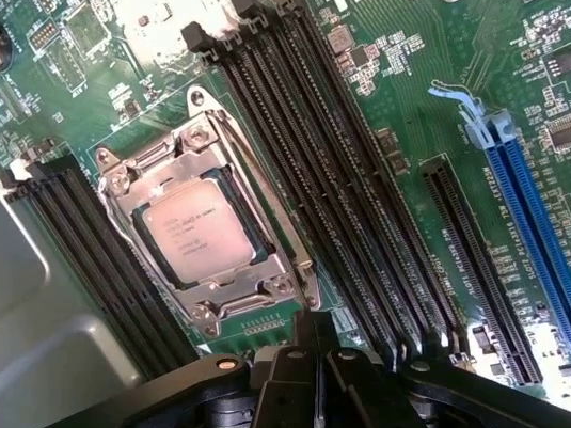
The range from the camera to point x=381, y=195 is 15 centimeters.
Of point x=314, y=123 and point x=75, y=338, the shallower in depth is point x=314, y=123.
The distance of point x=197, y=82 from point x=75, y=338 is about 15 centimeters.
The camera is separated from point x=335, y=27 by 14 centimeters.
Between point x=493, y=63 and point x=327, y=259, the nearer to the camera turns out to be point x=493, y=63.
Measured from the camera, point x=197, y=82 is 16 centimeters away.
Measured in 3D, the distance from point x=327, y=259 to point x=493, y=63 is 9 centimeters.
